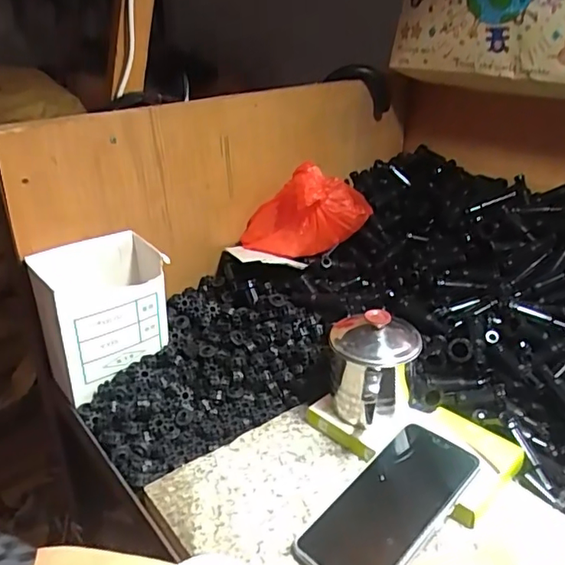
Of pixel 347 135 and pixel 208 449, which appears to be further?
pixel 347 135

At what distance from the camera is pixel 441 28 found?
665 mm

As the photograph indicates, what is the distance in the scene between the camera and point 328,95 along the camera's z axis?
736 millimetres

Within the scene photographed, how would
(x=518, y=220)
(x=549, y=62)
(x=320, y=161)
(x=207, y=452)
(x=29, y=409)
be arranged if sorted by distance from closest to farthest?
(x=207, y=452), (x=549, y=62), (x=518, y=220), (x=320, y=161), (x=29, y=409)

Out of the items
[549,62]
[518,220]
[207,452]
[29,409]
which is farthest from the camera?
[29,409]

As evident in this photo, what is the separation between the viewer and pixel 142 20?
0.547 metres

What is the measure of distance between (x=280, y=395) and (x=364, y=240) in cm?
27.3

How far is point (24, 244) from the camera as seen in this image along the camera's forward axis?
56.2cm

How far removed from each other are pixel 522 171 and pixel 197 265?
0.462 m

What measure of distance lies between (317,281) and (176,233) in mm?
185

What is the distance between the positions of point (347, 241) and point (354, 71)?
0.248 m

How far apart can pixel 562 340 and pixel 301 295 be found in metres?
0.282

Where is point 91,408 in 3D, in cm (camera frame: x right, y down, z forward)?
(-19.8, 13.1, 56.6)

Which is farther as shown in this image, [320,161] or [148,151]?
[320,161]

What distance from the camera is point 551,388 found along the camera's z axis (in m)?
0.533

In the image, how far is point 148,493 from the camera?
472 mm

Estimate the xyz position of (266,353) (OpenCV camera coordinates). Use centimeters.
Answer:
(-1.8, 7.9, 60.5)

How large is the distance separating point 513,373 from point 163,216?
0.426 m

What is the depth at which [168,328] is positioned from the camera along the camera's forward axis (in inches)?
24.01

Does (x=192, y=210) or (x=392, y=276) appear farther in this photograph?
(x=392, y=276)

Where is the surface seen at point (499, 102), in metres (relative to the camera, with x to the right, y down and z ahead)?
(0.300, -0.249, 0.754)

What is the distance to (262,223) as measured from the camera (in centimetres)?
70.3

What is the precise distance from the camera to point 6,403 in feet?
3.400
